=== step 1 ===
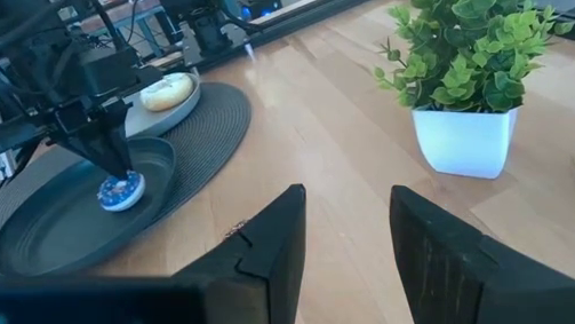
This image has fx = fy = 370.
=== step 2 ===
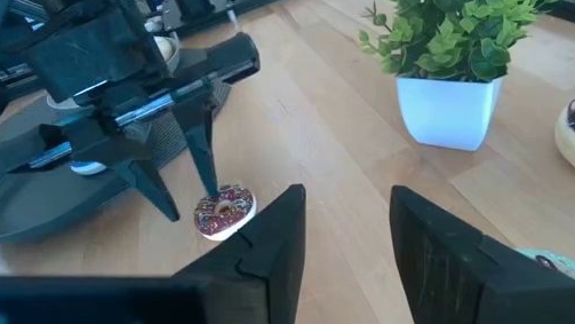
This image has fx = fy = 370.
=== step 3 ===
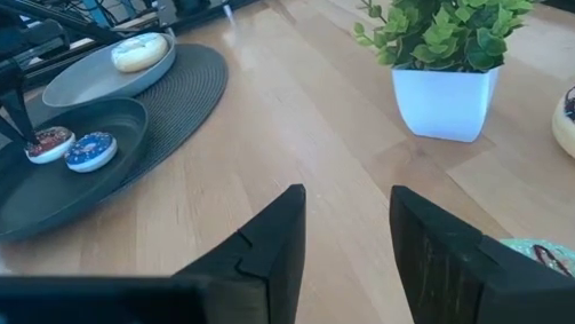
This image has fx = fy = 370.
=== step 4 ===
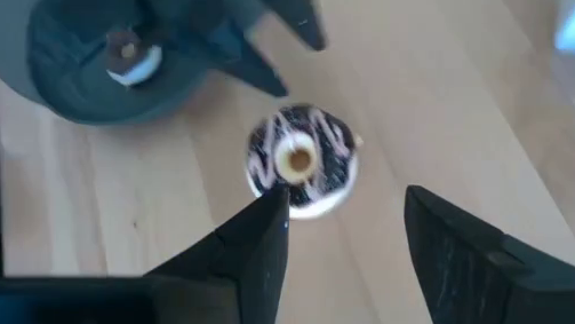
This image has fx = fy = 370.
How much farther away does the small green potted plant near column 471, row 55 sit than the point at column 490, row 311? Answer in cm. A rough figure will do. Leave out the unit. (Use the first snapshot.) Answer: 16
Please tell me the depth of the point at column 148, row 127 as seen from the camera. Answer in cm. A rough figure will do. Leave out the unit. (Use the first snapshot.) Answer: 50
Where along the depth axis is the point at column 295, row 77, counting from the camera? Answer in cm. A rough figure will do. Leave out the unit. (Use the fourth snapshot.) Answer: 31
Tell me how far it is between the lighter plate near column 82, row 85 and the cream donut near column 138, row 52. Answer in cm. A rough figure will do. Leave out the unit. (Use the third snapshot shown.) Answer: 10
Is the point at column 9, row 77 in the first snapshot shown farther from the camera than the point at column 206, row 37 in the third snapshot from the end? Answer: No
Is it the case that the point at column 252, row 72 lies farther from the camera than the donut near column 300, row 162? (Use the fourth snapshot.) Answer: No
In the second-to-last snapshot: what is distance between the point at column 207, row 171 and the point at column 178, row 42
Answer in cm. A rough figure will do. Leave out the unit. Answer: 35
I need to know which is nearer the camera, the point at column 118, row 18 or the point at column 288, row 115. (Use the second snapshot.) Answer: point at column 118, row 18
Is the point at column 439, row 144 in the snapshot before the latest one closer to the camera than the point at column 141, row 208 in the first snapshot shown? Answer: Yes
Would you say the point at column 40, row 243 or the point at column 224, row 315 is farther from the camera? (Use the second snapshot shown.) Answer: point at column 40, row 243
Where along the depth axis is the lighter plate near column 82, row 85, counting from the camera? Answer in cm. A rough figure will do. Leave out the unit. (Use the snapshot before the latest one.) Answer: 56
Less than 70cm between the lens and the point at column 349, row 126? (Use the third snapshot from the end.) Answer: Yes
